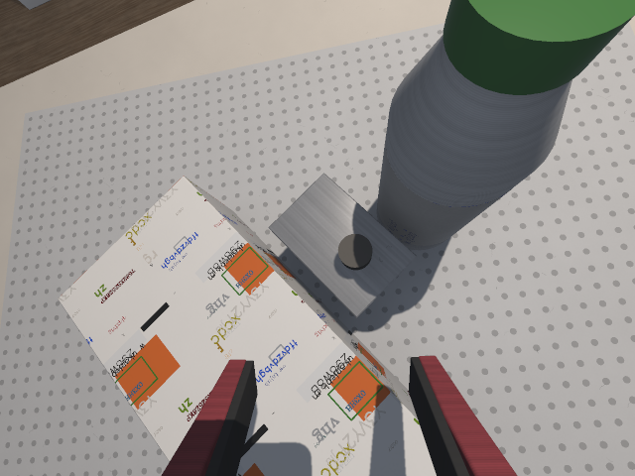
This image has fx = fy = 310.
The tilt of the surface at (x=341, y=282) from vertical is 90°.
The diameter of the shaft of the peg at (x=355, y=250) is 0.015 metres.
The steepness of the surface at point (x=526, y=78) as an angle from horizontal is 90°.
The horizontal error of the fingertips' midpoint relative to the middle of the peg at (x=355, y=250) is 0.043 metres.
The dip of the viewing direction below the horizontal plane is 75°.
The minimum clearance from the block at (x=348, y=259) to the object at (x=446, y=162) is 0.006 metres.
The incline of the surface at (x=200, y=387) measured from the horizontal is 0°.
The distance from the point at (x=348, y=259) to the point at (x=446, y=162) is 0.061 metres.
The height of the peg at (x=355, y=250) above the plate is 0.011 metres.
